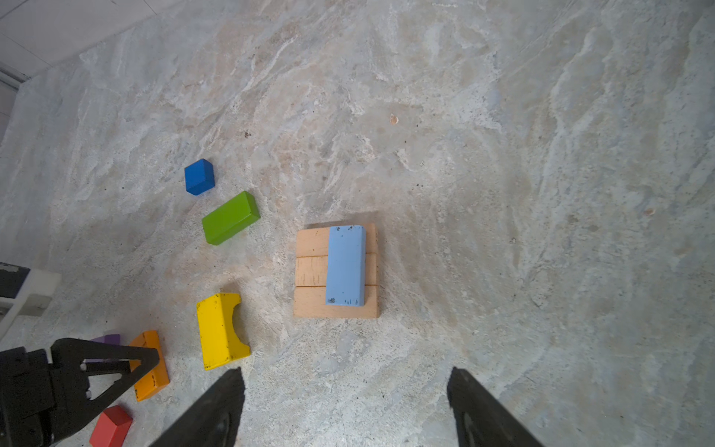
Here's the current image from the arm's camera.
light-blue bar pixel = (345, 265)
